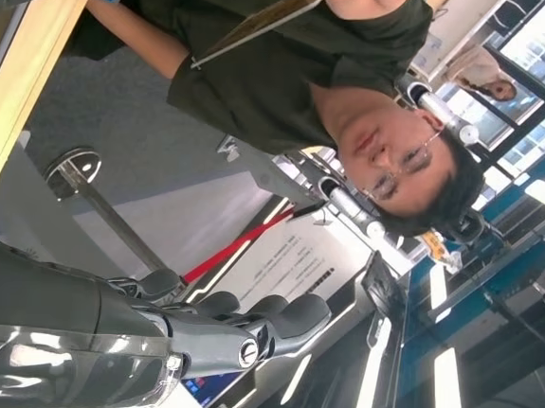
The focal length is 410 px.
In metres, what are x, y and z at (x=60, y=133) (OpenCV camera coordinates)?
(-1.064, -0.356, 1.940)

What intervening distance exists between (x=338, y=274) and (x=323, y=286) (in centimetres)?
31.1

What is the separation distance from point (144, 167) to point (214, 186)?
59.97 inches

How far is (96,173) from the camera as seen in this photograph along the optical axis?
2.324 m

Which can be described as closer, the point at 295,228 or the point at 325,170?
the point at 325,170

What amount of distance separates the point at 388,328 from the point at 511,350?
1.427m

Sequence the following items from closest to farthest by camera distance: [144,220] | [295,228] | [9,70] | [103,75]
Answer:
[9,70] → [103,75] → [144,220] → [295,228]

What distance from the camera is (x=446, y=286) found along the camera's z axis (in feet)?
14.884

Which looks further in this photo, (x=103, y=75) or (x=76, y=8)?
(x=103, y=75)

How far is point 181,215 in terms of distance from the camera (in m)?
4.137

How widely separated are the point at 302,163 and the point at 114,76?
40.87 inches

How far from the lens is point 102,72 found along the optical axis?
6.215 ft

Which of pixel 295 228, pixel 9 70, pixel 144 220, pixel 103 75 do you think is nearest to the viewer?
pixel 9 70

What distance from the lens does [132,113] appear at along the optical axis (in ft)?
7.522

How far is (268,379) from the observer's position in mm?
5994

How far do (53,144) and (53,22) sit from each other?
5.476 feet

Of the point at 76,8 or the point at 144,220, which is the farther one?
the point at 144,220

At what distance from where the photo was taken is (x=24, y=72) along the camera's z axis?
530mm

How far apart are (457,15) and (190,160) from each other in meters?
2.106

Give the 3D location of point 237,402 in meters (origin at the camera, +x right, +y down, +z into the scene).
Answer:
(-0.509, 2.824, 5.735)

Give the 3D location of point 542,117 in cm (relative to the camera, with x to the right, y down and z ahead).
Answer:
(336.4, -108.3, 546.8)

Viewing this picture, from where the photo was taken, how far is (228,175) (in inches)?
175.09

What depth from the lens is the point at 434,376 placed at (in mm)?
3218
